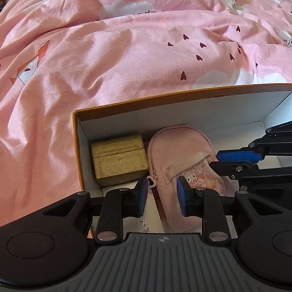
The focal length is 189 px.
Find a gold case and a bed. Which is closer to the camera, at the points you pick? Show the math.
Gold case: pixel (119, 157), depth ≈ 19.4 cm
Bed: pixel (137, 50), depth ≈ 30.0 cm
Compare the depths: 19.4 < 30.0
Closer: gold case
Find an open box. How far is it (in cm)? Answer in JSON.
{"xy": [189, 94], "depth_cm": 17.5}
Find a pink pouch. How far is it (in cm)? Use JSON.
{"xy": [183, 149], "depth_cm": 21.3}
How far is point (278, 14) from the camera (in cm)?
55.3
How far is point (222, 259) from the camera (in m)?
0.048
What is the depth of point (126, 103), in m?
0.159
